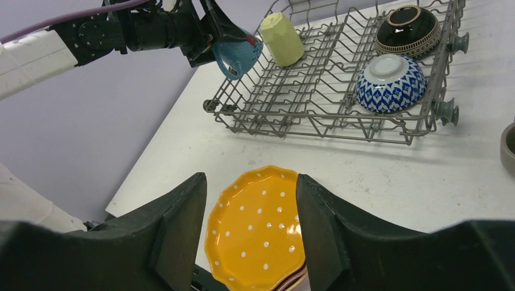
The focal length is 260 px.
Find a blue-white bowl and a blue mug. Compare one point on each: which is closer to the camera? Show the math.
Blue-white bowl: at (392, 82), depth ≈ 42.3 cm
Blue mug: at (238, 54), depth ≈ 51.2 cm
Compare the depths: 42.3 < 51.2
Answer: blue-white bowl
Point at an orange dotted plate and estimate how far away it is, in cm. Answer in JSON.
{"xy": [254, 248], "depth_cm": 39.2}
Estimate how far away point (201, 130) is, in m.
0.75
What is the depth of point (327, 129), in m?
0.49
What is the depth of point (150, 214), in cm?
8.5
